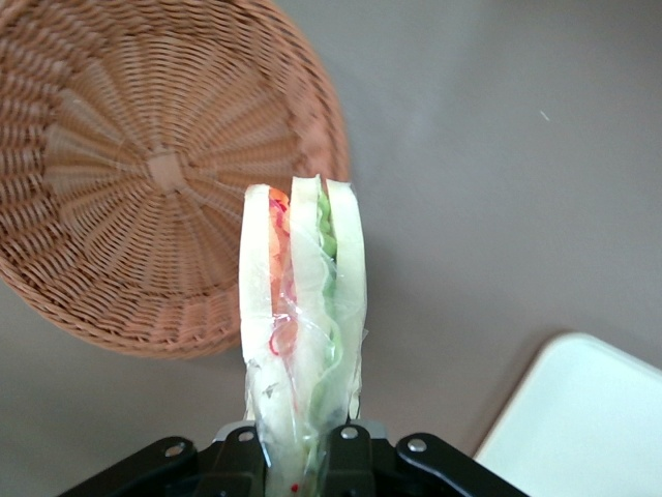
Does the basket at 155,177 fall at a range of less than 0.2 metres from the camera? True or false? False
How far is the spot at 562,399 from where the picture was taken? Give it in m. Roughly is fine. The depth is 0.37 metres.
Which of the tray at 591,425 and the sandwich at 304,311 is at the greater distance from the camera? The tray is farther.
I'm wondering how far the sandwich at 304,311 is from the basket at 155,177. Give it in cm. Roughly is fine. Somewhere around 27 centimetres.
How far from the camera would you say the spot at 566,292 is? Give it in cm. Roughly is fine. That's 36 centimetres.
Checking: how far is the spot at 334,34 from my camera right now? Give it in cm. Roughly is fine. I'd estimate 32 centimetres.
